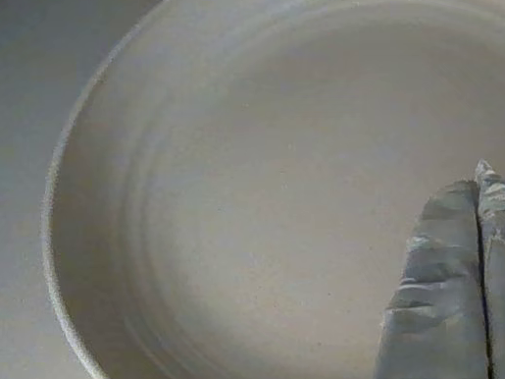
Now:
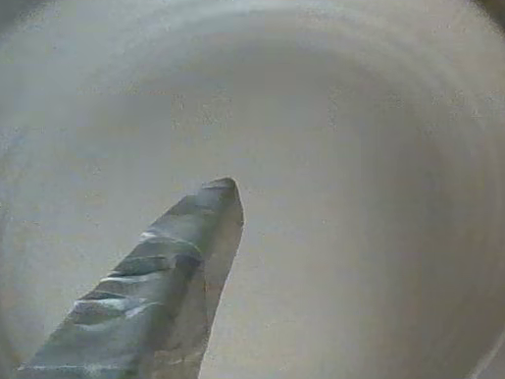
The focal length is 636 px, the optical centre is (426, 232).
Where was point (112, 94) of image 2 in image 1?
[244, 68]
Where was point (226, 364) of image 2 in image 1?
[363, 322]
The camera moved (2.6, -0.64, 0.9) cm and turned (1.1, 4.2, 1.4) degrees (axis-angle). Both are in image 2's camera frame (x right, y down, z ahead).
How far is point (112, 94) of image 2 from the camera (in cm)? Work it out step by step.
In image 1: (244, 68)
Lens distortion: small
Corrected for the turn = (244, 68) rotated by (-1.1, -4.2, -1.4) degrees = (189, 82)
Shift in x = 189 − 112 = 77 px
Pixels from centre = 189 − 426 = -237 px
Depth = (focal length × move right − pixels from centre × move ahead) ÷ shift = (636 × 2.6 − (-237) × 0.9) ÷ 77 = (1653.6 − (-213.3)) ÷ 77 = 1866.9 ÷ 77 = 24.2 cm
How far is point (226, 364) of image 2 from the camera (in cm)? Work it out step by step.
In image 1: (363, 322)
Lens distortion: small
Corrected for the turn = (363, 322) rotated by (-1.1, -4.2, -1.4) degrees = (318, 338)
Shift in x = 318 − 226 = 92 px
Pixels from centre = 318 − 426 = -108 px
Depth = (focal length × move right − pixels from centre × move ahead) ÷ shift = (636 × 2.6 − (-108) × 0.9) ÷ 92 = (1653.6 − (-97.2)) ÷ 92 = 1750.8 ÷ 92 = 19.0 cm
